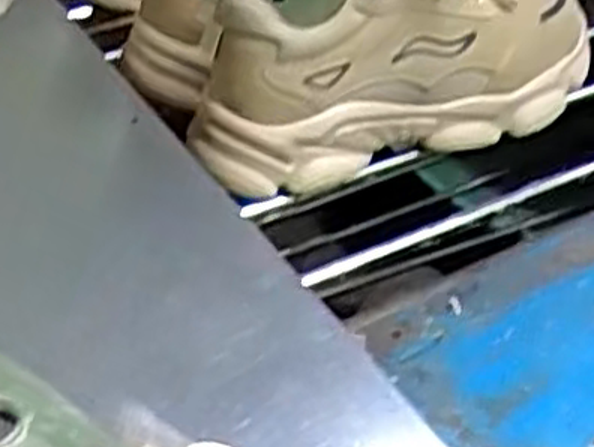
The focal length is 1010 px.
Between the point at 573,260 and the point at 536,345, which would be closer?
the point at 536,345

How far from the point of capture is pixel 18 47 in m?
0.73

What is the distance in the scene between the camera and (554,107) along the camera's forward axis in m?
0.67

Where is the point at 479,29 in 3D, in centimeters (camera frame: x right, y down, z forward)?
(11.8, -12.5, 64.6)

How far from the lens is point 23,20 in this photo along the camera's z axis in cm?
74.5

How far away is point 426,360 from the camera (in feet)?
1.58

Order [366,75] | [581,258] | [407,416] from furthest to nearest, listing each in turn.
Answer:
[366,75], [581,258], [407,416]

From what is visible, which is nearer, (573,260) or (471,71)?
(573,260)

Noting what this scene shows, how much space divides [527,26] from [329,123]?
169 millimetres

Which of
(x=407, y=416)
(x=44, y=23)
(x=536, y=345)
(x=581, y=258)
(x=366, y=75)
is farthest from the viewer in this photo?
(x=44, y=23)

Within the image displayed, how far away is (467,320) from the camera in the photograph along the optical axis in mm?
504

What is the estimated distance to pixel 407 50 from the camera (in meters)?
0.62

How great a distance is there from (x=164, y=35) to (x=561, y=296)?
1.149ft

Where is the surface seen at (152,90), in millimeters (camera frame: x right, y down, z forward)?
(-104, -96, 734)

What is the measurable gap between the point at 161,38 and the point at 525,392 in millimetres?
386

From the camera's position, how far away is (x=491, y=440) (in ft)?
1.45

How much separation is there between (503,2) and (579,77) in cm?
7.5

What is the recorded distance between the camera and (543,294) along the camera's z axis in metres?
0.51

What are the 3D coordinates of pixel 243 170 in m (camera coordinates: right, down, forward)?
(-0.033, -0.033, 0.632)

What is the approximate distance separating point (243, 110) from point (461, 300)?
0.671 feet

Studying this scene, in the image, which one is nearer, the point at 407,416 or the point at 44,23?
the point at 407,416

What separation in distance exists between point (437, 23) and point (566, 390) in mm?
262

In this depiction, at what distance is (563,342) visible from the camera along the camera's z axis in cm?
48.8
